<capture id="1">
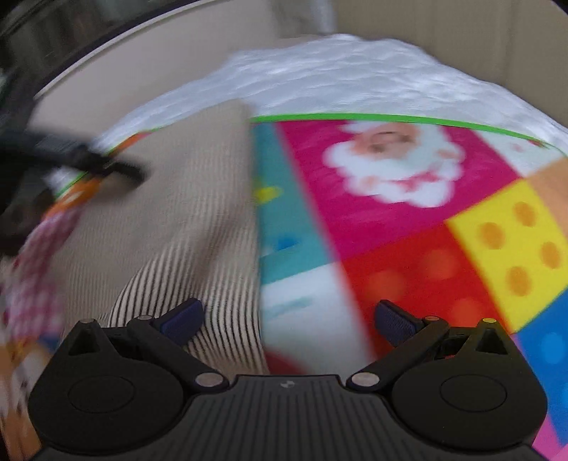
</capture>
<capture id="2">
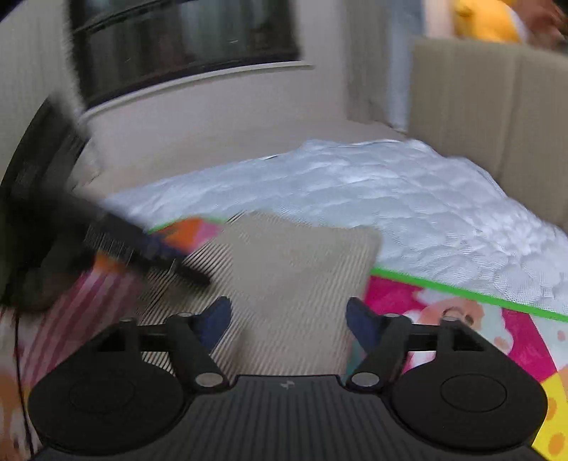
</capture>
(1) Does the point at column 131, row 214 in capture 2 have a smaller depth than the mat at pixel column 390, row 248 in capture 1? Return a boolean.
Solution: False
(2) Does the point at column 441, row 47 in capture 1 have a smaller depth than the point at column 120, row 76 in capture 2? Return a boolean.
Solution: True
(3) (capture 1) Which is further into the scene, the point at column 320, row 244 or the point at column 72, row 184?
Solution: The point at column 72, row 184.
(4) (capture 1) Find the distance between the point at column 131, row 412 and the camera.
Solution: 1.6 inches.
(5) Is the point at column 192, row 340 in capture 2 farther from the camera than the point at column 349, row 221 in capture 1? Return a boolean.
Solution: False
